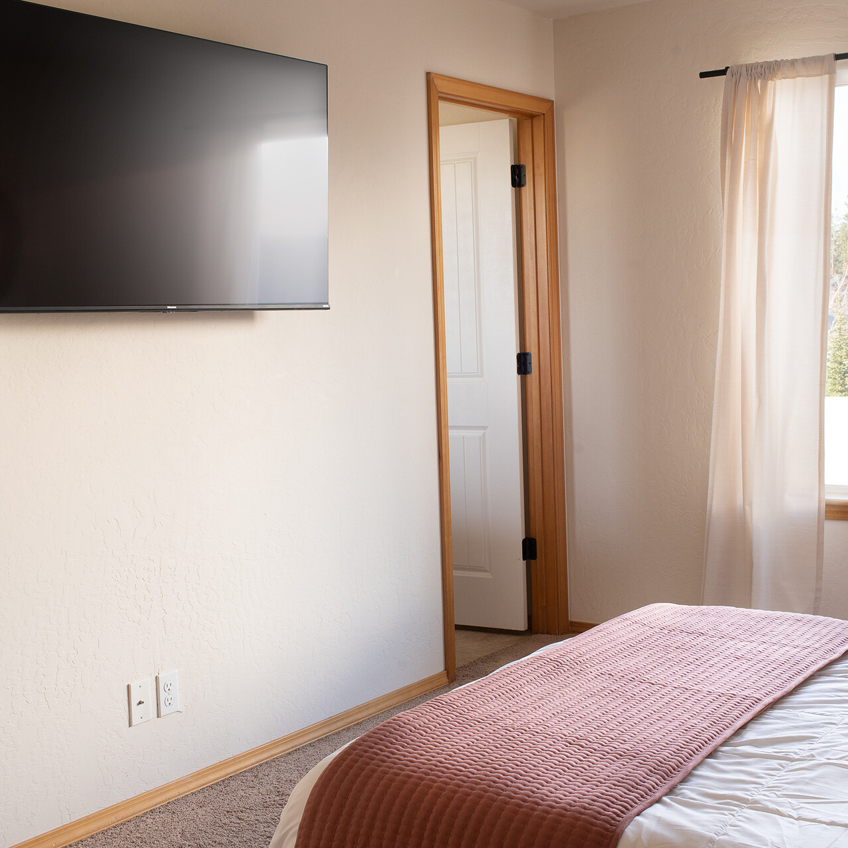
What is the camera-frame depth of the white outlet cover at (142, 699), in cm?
273.4
